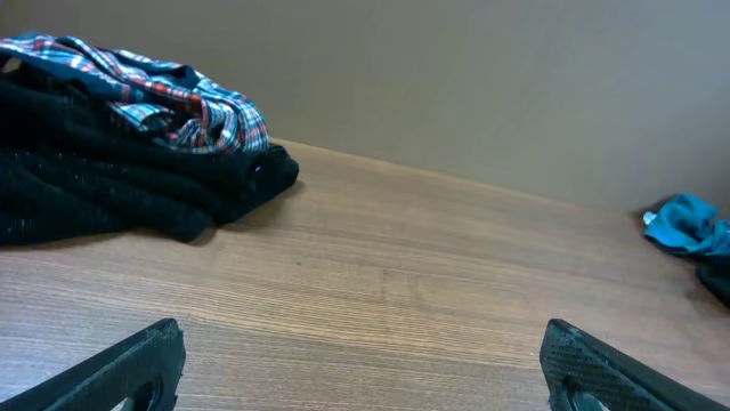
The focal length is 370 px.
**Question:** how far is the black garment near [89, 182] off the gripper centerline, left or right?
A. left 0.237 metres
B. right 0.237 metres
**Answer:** A. left 0.237 metres

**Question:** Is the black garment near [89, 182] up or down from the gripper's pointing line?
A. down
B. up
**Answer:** A. down

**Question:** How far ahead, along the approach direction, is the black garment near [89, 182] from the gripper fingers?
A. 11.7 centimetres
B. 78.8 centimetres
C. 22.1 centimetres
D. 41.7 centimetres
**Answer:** C. 22.1 centimetres

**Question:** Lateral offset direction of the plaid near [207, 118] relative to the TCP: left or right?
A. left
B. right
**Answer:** A. left

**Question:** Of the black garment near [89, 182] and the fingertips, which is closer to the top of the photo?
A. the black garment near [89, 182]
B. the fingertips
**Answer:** A. the black garment near [89, 182]

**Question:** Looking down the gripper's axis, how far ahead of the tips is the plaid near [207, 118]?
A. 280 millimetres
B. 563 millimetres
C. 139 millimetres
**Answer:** A. 280 millimetres

